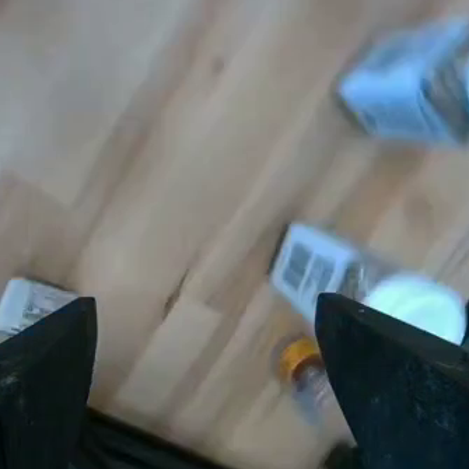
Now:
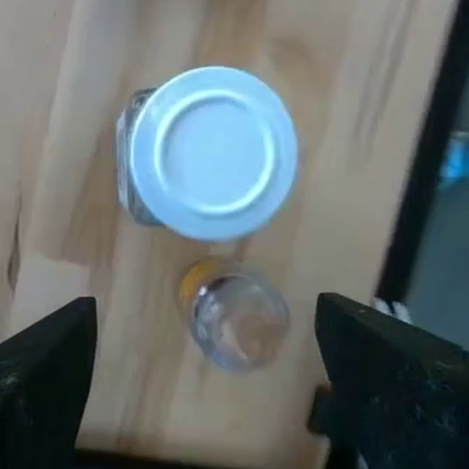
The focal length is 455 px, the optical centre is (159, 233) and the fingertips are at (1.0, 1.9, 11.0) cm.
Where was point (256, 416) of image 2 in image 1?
[293, 448]
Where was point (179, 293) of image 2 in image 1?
[282, 354]
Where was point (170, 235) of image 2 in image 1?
[290, 310]
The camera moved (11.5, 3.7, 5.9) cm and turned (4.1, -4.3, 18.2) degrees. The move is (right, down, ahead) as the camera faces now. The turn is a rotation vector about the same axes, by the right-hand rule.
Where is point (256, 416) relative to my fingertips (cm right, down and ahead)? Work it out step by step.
In image 1: (293, 448)
Lens distortion: small
Corrected for the turn = (293, 448) rotated by (-4.1, 4.3, -18.2) degrees = (406, 434)
Parallax in x = 406 − 256 = 150 px
Pixels from centre = 406 − 159 = 247 px
Depth = (focal length × move right − pixels from centre × move ahead) / parallax = (455 × 11.5 − 247 × 5.9) / 150 = (5232.5 − 1457.3) / 150 = 3775.2 / 150 = 25.2 cm
Right of the camera = (x − centre x) × depth / focal length = (256 − 159) × 25.2 / 455 = 5.4 cm
Down from the camera = (y − centre y) × depth / focal length = (416 − 233) × 25.2 / 455 = 10.1 cm
From the fingertips = (right, down, depth) − fingertips = (5.4, 10.1, 25.2) − (1.0, 1.9, 11.0) = (4.4, 8.2, 14.2) cm
Is that point where the fingertips would close? no
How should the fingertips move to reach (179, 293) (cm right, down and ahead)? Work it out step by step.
In image 1: (282, 354)
Lens distortion: small
Corrected for the turn = (282, 354) rotated by (-4.1, 4.3, -18.2) degrees = (360, 340)
Parallax in x = 360 − 179 = 181 px
Pixels from centre = 360 − 159 = 201 px
Depth = (focal length × move right − pixels from centre × move ahead) / parallax = (455 × 11.5 − 201 × 5.9) / 181 = (5232.5 − 1185.9) / 181 = 4046.6 / 181 = 22.4 cm
Right of the camera = (x − centre x) × depth / focal length = (179 − 159) × 22.4 / 455 = 1.0 cm
Down from the camera = (y − centre y) × depth / focal length = (293 − 233) × 22.4 / 455 = 3.0 cm
From the fingertips = (right, down, depth) − fingertips = (1.0, 3.0, 22.4) − (1.0, 1.9, 11.0) = (0.0, 1.1, 11.4) cm
Is that point where the fingertips would close? no
